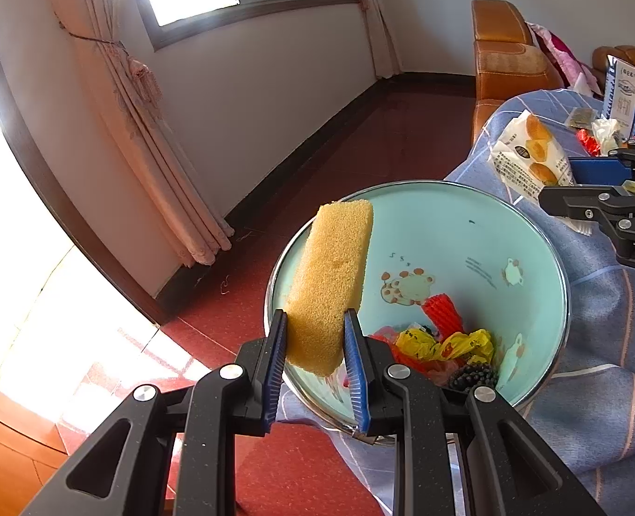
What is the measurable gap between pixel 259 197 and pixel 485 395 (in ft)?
4.41

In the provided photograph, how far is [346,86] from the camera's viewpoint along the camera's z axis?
5.850 ft

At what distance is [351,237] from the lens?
138mm

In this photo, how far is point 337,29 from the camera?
4.934ft

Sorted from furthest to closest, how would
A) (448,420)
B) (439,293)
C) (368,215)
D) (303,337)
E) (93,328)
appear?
1. (93,328)
2. (439,293)
3. (368,215)
4. (303,337)
5. (448,420)

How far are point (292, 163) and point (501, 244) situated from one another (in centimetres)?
138.3

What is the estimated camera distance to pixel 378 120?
1.81m

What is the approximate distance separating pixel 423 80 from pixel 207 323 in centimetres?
262.9

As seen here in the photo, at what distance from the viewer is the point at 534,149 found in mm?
134

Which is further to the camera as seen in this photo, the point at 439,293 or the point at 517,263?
the point at 439,293

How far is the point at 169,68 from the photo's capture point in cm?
74.8

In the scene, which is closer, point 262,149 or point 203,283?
point 203,283

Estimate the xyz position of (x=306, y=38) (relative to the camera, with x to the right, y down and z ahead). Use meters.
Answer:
(-0.062, -1.249, 1.296)

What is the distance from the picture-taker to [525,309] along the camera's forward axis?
0.20 m

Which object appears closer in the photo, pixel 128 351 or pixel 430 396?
pixel 430 396

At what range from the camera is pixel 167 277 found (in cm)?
98.2

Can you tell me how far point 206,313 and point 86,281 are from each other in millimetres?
1109

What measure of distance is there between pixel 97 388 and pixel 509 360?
53.13 inches

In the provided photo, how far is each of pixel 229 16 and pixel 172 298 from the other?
1202 millimetres

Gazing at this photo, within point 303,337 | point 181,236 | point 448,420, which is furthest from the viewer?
point 181,236

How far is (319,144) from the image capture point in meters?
1.64

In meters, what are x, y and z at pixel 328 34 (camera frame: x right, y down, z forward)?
(0.079, -1.442, 1.447)

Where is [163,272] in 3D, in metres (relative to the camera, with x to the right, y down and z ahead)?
(-0.570, 0.059, 0.959)
